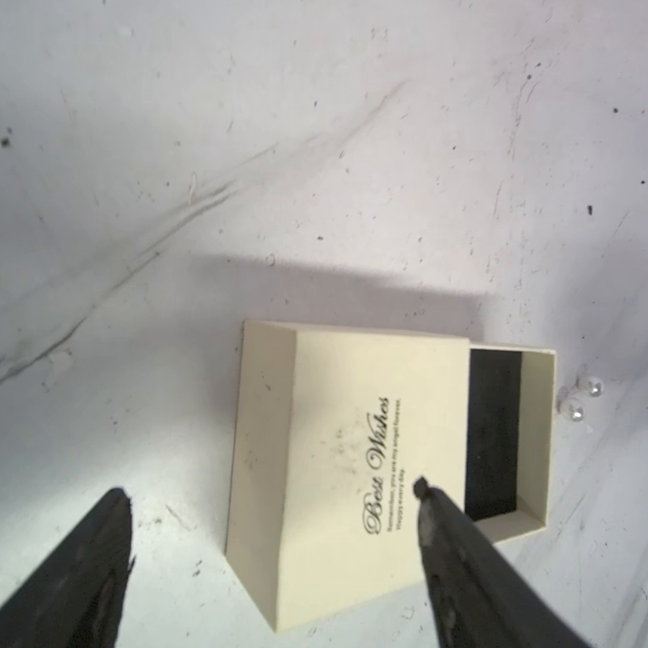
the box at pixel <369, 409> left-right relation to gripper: Right
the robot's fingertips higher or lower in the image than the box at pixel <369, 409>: Lower
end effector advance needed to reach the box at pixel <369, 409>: 1.6 in
